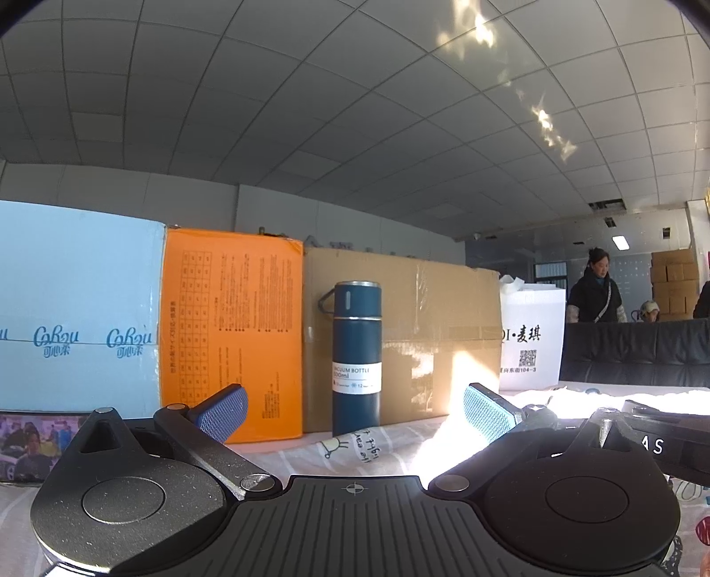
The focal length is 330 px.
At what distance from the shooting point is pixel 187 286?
369mm

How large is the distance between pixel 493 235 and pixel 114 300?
5.948m

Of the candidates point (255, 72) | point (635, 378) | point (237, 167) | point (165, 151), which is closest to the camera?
point (635, 378)

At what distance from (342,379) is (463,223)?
5156 mm

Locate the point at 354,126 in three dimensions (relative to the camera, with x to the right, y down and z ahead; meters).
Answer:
(-0.014, -1.552, 2.586)

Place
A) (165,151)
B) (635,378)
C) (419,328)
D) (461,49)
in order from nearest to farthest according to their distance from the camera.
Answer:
(419,328) < (635,378) < (461,49) < (165,151)

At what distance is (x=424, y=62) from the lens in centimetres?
171.8

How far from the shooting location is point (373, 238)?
15.892 ft

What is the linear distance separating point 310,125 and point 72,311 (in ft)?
9.169

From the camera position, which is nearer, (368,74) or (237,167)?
(368,74)

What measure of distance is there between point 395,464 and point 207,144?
331.3 centimetres

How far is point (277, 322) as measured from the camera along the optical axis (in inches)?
16.62

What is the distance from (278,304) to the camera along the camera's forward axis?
1.389 ft

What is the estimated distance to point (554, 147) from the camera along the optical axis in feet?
8.163

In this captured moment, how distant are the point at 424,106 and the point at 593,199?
2.857 meters

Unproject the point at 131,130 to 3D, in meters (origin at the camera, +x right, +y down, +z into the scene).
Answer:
(-2.070, -1.610, 2.215)

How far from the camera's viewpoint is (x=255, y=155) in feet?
9.990

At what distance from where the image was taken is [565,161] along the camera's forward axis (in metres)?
2.681

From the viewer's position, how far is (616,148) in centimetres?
218.5

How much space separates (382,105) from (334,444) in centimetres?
256.9

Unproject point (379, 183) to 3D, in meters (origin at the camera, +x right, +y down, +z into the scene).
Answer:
(0.277, -1.453, 3.780)

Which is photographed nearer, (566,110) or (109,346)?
(109,346)

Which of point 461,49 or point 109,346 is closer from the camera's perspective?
point 109,346
